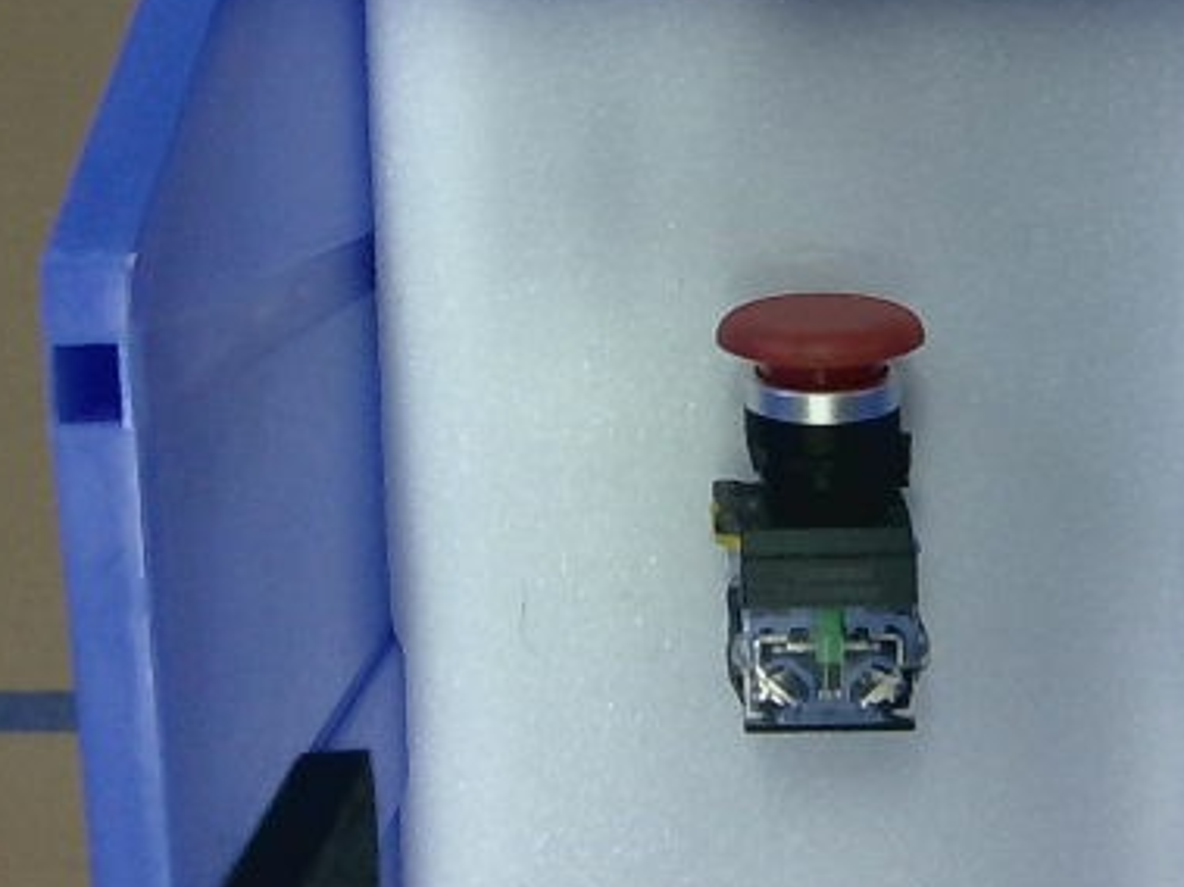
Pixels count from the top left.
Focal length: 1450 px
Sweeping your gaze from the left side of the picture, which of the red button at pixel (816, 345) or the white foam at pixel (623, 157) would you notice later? the red button
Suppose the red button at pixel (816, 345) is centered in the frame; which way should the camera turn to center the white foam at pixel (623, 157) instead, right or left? left
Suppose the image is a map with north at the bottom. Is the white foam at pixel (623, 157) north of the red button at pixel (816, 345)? no
